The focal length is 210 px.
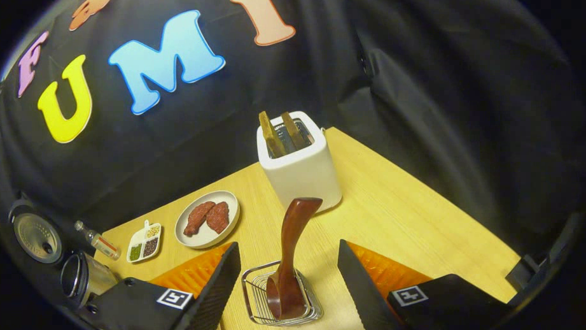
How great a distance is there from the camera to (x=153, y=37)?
1.350 ft

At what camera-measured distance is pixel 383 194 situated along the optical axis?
0.38 metres

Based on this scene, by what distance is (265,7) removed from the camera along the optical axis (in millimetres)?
525

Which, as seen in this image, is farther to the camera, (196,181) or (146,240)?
(196,181)

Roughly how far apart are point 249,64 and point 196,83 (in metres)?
0.20

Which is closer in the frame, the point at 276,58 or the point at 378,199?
the point at 378,199

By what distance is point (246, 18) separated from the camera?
20.55 inches

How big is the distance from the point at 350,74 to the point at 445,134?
0.46 m

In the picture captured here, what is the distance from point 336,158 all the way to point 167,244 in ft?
1.77

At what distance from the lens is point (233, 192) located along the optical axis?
0.55 meters

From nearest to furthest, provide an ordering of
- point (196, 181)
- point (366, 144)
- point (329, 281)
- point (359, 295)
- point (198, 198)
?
point (359, 295) → point (329, 281) → point (198, 198) → point (196, 181) → point (366, 144)

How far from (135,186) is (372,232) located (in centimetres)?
77.7

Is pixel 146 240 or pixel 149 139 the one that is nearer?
pixel 146 240

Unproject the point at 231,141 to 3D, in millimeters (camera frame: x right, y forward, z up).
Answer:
(-215, 688, 92)

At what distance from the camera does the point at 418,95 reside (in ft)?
2.00

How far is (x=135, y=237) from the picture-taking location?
0.47 m

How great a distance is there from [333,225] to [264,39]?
69.1 cm

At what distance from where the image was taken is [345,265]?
122 mm

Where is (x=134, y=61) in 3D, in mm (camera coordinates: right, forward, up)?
(-513, 416, 378)

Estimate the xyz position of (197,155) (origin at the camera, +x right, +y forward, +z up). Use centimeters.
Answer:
(-33.2, 65.3, 3.5)

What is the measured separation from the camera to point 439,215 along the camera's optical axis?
0.927 ft

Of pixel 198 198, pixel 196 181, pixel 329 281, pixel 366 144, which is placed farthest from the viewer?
pixel 366 144

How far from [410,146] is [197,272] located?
2.740 ft
